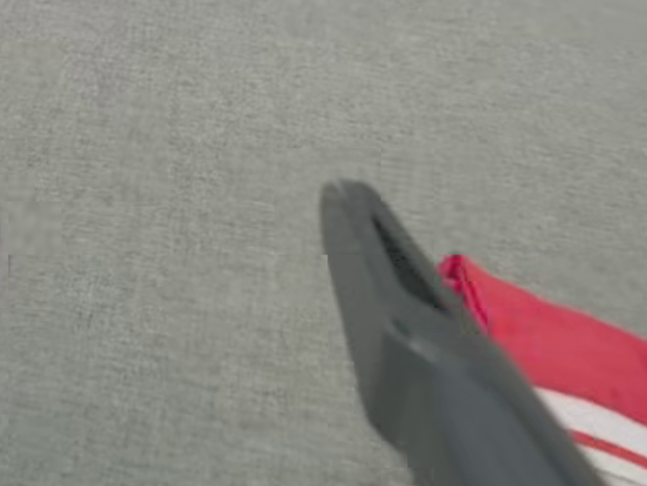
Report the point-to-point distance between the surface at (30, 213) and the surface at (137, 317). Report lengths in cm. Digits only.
4.5
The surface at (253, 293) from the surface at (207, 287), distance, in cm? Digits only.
1.3
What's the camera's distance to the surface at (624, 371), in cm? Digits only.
24.8
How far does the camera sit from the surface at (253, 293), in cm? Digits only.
22.7
